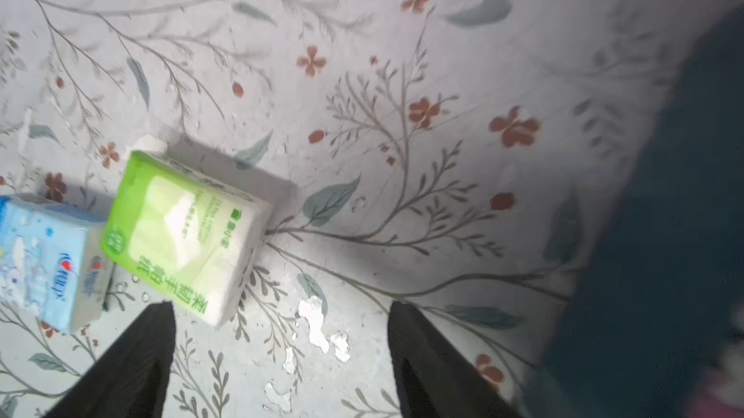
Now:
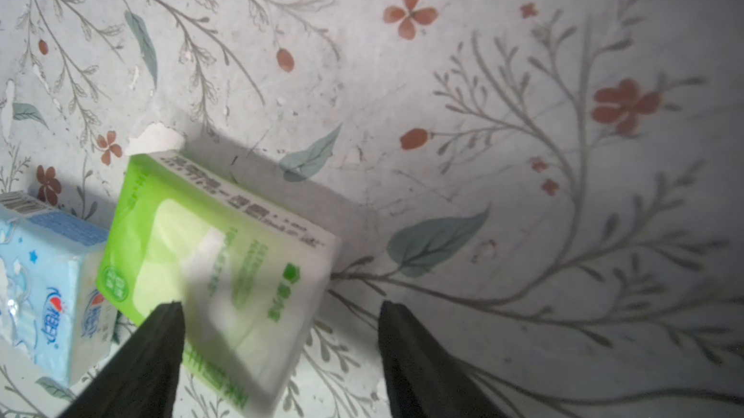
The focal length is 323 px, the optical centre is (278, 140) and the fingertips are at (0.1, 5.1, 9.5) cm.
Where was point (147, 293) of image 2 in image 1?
[139, 243]
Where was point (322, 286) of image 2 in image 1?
[258, 229]
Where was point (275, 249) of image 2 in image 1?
[227, 202]
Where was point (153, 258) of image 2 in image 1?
[145, 217]
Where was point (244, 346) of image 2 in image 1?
[205, 268]
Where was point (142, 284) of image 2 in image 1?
[135, 238]
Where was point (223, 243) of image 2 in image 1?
[193, 200]
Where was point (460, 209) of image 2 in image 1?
[344, 178]
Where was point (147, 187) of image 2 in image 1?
[142, 169]
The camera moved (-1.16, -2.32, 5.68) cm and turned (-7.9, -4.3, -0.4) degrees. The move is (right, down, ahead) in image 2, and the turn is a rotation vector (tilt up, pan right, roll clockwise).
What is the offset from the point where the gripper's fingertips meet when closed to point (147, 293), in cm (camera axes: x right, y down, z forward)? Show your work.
Same point in image 1: (139, 243)
Lens distortion: small
Without the rotation = (139, 243) rotated by (7.9, 4.3, 0.4) degrees = (170, 193)
Parallax in y = 193 - 293 = -100 px
Pixels from centre = 193 - 140 = 53 px
Depth = (focal length × move down - pixels from centre × move ahead) / parallax = (323 × (-2.32) - 53 × 5.68) / (-100) = (-749.36 - 301.04) / (-100) = -1050.4 / (-100) = 10.5 cm
Right of the camera ≈ -4.3 cm
Down from the camera ≈ 4.6 cm
Offset = (right, down, depth) - fingertips = (-4.3, 4.6, 10.5) - (0.1, 5.1, 9.5) = (-4.4, -0.5, 1.0) cm
Between the fingers? maybe
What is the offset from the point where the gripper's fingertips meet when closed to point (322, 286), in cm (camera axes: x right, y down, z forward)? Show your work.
Same point in image 1: (258, 229)
Lens distortion: small
Without the rotation = (258, 229) rotated by (7.9, 4.3, 0.4) degrees = (282, 182)
Parallax in y = 182 - 286 = -104 px
Pixels from centre = 182 - 140 = 42 px
Depth = (focal length × move down - pixels from centre × move ahead) / parallax = (323 × (-2.32) - 42 × 5.68) / (-104) = (-749.36 - 238.56) / (-104) = -987.92 / (-104) = 9.5 cm
Right of the camera ≈ 1.3 cm
Down from the camera ≈ 4.0 cm
Offset = (right, down, depth) - fingertips = (1.3, 4.0, 9.5) - (0.1, 5.1, 9.5) = (1.2, -1.1, 0.0) cm
Between the fingers? yes
